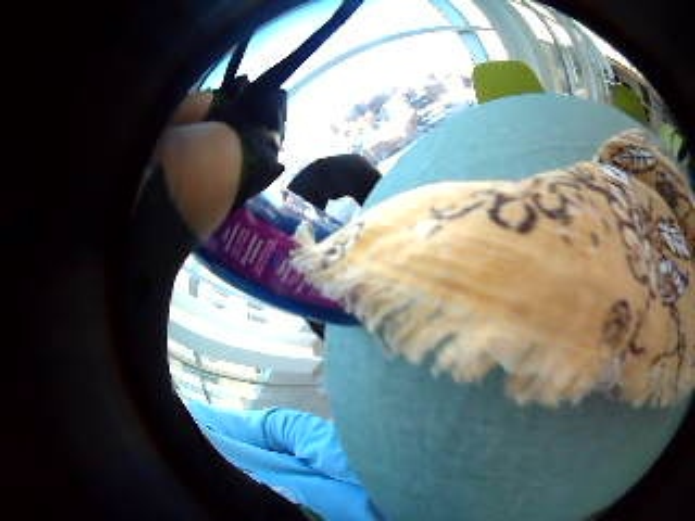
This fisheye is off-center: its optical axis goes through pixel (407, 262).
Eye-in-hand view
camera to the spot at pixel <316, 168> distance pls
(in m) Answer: Roughly 0.439m.
